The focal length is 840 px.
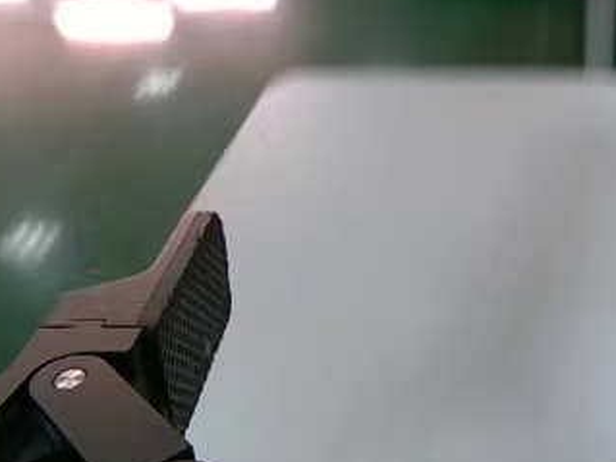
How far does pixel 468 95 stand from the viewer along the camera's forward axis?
1.00 m

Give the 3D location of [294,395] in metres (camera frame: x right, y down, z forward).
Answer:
(-0.008, 0.131, 0.692)

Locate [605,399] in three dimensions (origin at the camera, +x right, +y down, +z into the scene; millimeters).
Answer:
(237, 134, 650)

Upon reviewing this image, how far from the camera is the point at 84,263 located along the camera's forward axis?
2.01 metres

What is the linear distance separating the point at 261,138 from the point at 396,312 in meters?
0.31

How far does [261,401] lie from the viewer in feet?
2.27

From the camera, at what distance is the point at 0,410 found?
11.1 centimetres

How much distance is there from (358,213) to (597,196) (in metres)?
0.25

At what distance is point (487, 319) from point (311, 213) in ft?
0.73

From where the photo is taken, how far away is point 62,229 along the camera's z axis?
2108mm

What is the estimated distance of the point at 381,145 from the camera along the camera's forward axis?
0.93 m

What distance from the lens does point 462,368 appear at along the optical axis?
0.69m

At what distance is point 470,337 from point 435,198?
0.19 metres

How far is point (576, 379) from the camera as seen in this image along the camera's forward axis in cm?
66.6

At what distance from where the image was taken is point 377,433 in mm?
656

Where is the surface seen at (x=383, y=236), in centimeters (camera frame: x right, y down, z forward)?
(7.6, 0.5, 82.4)
